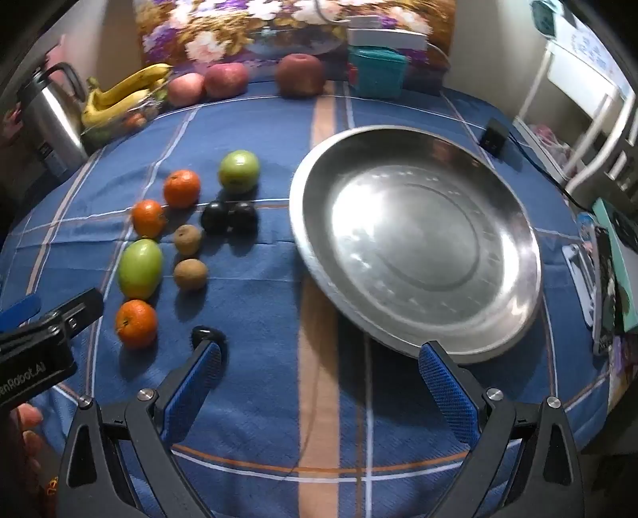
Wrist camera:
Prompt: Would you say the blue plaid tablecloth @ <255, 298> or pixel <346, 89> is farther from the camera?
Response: Pixel <346, 89>.

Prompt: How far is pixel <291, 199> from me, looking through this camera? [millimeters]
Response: ~170 mm.

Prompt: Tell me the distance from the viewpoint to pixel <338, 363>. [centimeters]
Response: ~15.4 cm.

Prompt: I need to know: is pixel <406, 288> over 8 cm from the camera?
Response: Yes.

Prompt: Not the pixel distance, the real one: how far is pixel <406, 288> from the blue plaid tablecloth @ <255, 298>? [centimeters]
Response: ~11.3 cm.

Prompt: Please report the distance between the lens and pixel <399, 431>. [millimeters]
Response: ~132 mm.

